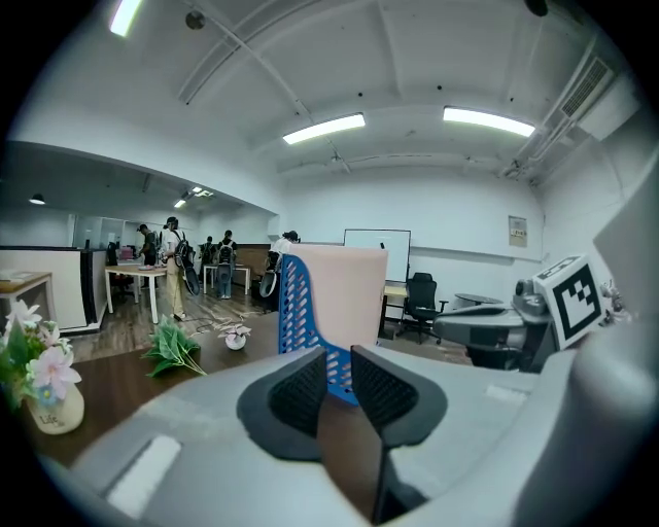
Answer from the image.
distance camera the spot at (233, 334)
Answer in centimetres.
approx. 38.6 cm
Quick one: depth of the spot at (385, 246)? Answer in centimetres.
approx. 258.5 cm
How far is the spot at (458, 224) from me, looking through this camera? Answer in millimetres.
approx. 2235 mm
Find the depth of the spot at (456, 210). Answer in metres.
approx. 2.233 m
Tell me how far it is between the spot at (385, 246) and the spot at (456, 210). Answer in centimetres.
approx. 147.1 cm
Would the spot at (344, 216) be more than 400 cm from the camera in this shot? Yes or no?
no
